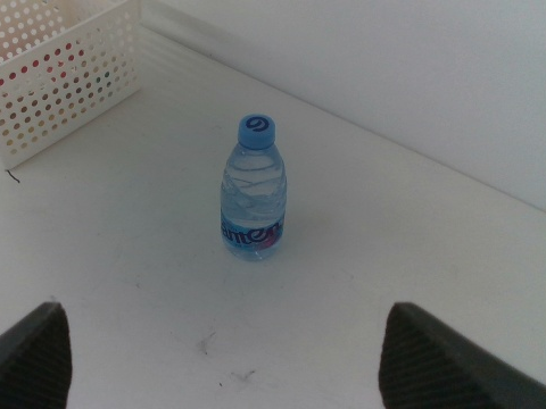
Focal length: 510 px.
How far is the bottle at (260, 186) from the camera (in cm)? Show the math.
Real span: about 5.9 cm
Edge pixels: (221, 186), (286, 186)
Span in the image = 286 - 221 = 65 px
Distance from the camera = focal length * real span / span in the image = 510 * 5.9 / 65 = 46.3 cm
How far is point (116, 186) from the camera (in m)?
0.613
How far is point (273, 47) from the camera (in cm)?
69.2
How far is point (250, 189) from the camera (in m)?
0.460
